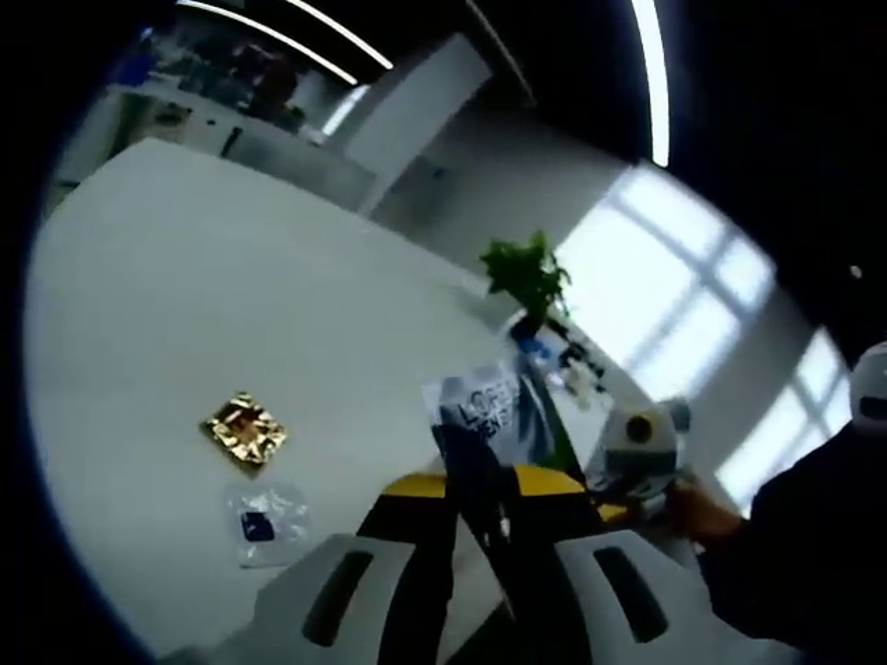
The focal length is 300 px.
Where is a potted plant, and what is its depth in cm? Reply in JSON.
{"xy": [524, 270], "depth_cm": 104.1}
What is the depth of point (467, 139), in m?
2.787
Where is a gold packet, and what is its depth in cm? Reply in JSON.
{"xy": [247, 432], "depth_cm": 18.0}
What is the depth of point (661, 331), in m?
2.001
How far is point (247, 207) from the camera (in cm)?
44.4
